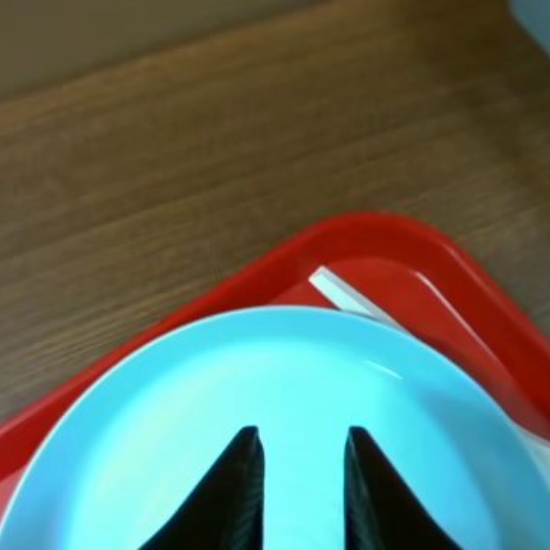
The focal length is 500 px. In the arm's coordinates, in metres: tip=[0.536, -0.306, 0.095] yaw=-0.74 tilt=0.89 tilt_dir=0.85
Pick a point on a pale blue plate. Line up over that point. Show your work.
Pale blue plate: pixel (298, 372)
Going straight down, the gripper lands at: (308, 477)
Error right in the picture ≈ -0.004 m
Error up in the picture ≈ 0.038 m
Picture right, in the arm's axes = (cos(yaw), sin(yaw)) = (cos(-0.74), sin(-0.74)) = (0.738, -0.674)
Picture up, in the arm's axes = (-sin(yaw), cos(yaw)) = (0.674, 0.738)
Move = error right · picture right + error up · picture up = -0.004 · (0.738, -0.674) + 0.038 · (0.674, 0.738) = (0.023, 0.031) m
Goal = tip + move = (0.536, -0.306) + (0.023, 0.031) = (0.559, -0.275) m
Length of the move = √(0.023² + 0.031²) = 0.039 m
Already lined up (within 0.02 m)? 0.039 ≥ 0.02, so no
